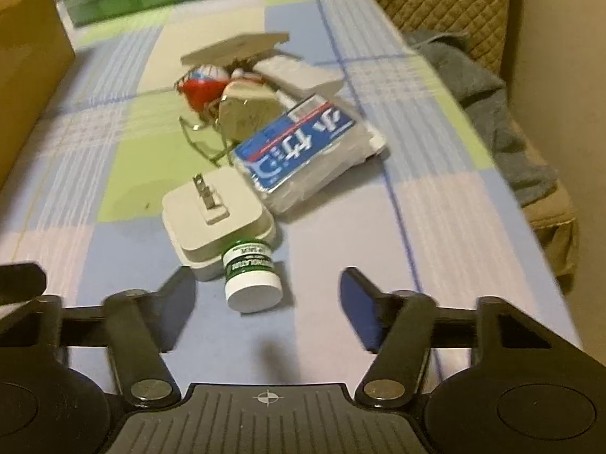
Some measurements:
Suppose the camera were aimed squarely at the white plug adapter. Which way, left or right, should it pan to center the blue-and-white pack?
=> right
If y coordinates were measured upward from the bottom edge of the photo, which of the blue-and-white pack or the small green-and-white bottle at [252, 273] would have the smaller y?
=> the small green-and-white bottle
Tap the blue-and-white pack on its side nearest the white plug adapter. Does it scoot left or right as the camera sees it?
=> right
